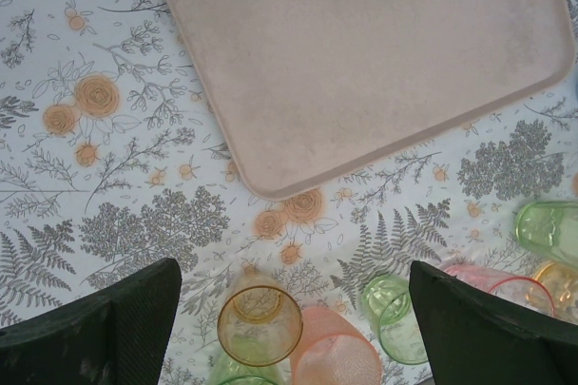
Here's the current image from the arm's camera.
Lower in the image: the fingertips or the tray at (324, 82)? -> The fingertips are lower in the image.
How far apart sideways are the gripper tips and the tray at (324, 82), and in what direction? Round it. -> 3 cm right to line up with the tray at (324, 82).
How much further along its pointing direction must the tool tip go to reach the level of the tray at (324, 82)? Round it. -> The tray at (324, 82) is 26 cm ahead.
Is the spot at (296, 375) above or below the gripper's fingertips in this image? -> In the image, the spot at (296, 375) is below the gripper's fingertips.
